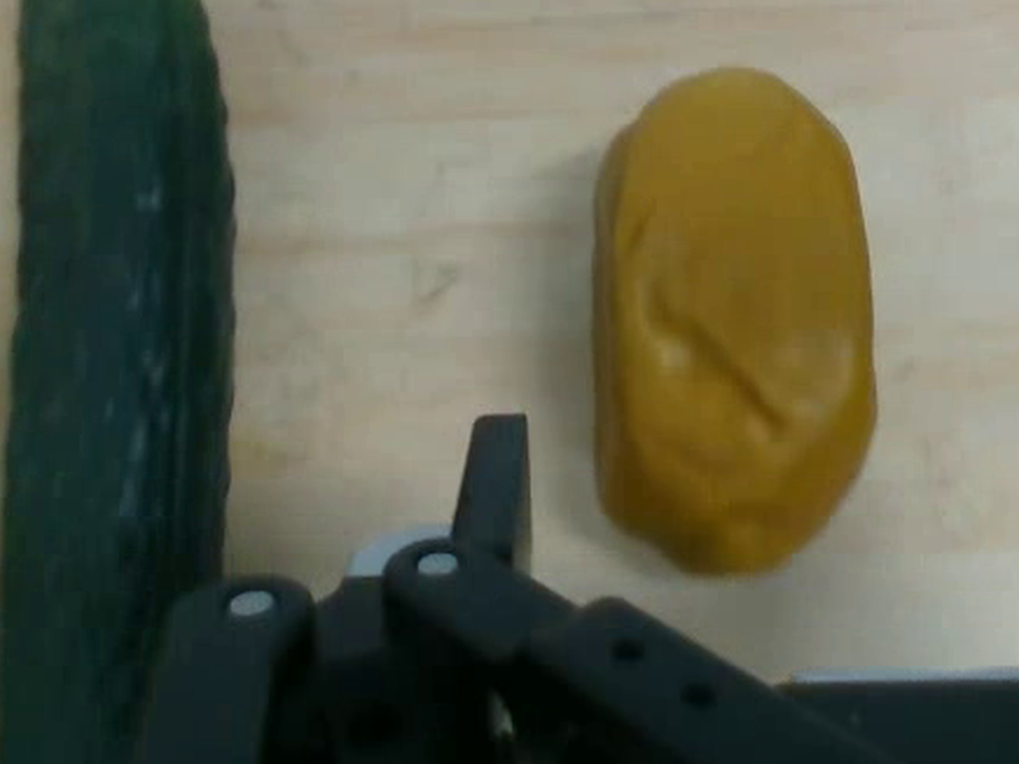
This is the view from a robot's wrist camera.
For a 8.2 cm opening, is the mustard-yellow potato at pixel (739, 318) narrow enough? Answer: yes
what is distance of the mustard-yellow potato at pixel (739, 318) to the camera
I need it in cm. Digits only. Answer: 23.6
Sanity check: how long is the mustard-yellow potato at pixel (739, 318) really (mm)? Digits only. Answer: 90
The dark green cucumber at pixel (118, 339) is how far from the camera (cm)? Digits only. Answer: 25.3
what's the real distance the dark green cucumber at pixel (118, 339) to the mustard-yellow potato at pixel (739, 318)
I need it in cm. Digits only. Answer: 11.0
